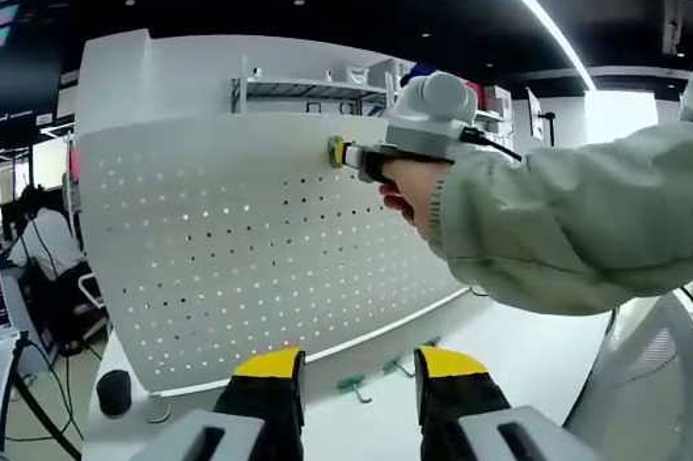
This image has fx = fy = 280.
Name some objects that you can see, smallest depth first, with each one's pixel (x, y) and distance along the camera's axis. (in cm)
white pegboard: [214, 244], 30.1 cm
black monitor: [533, 104], 172.1 cm
metal shelf rack: [244, 89], 190.4 cm

